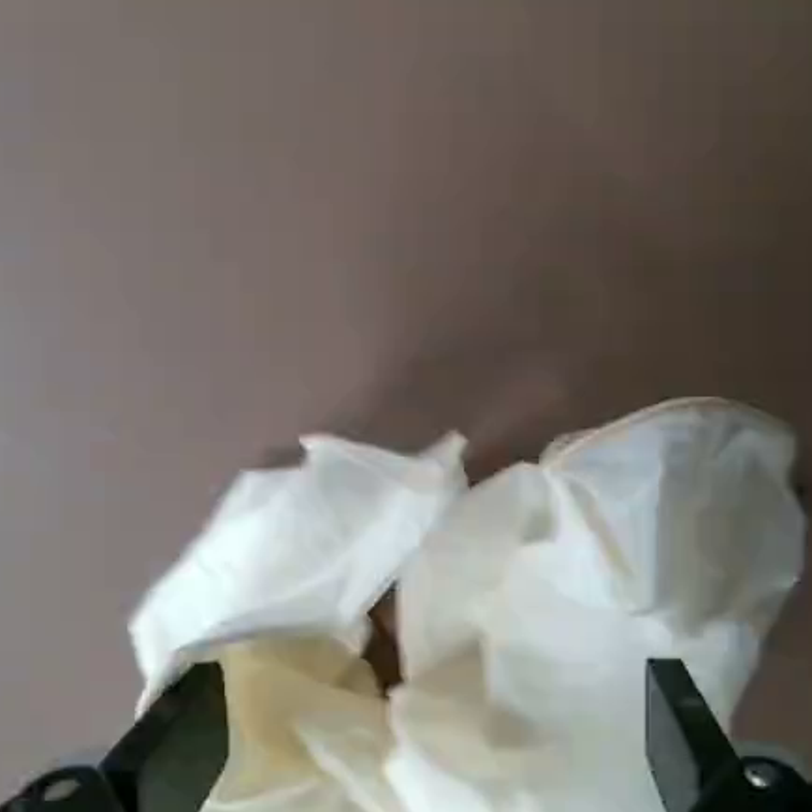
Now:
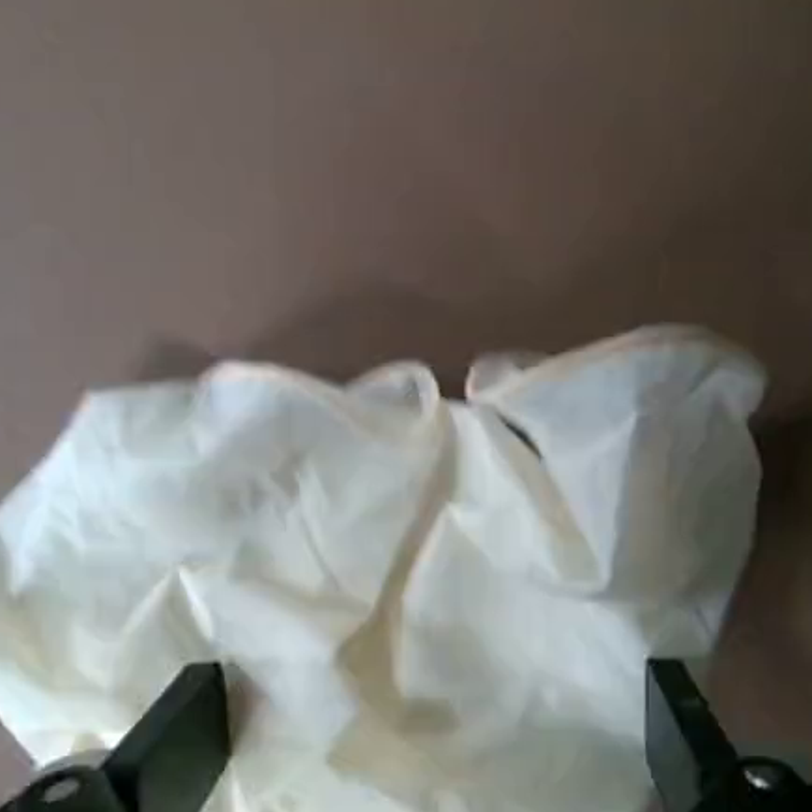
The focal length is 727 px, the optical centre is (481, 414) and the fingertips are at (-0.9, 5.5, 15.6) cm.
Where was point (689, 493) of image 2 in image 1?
[725, 531]
